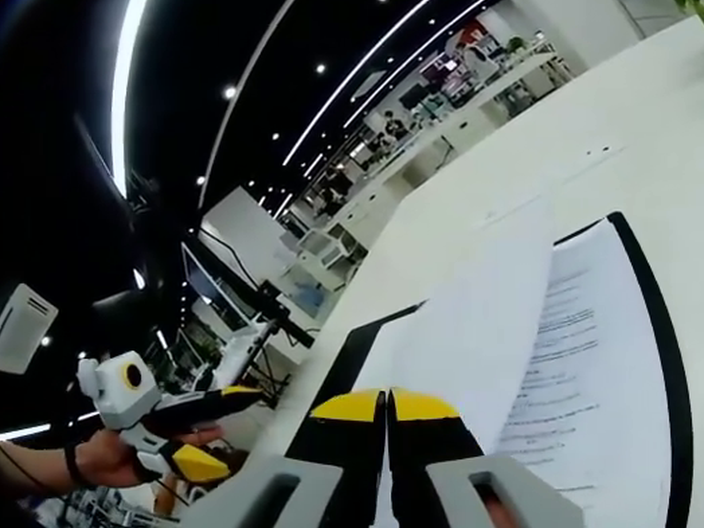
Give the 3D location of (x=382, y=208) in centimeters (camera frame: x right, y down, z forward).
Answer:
(28.8, -53.3, 270.0)

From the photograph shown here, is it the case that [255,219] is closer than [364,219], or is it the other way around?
[364,219]

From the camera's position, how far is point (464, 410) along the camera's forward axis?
19.9 cm

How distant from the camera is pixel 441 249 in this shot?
1.638 ft

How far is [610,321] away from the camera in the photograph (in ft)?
0.45

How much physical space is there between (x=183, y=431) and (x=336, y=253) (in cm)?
316.1

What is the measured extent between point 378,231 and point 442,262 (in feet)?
8.00

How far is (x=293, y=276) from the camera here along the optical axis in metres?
4.27

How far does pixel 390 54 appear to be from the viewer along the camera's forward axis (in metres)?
5.01

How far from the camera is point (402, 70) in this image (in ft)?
17.02

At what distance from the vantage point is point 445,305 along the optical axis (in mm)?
345

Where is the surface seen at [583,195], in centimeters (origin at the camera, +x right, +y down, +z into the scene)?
(28.2, -8.7, 25.7)

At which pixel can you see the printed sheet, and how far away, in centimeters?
(583,358), 13.9 centimeters

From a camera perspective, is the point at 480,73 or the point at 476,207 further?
the point at 480,73

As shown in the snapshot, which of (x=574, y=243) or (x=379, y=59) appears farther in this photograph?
(x=379, y=59)

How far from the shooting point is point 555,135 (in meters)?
0.42

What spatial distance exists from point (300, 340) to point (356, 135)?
5.67m

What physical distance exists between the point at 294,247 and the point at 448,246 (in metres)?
3.54
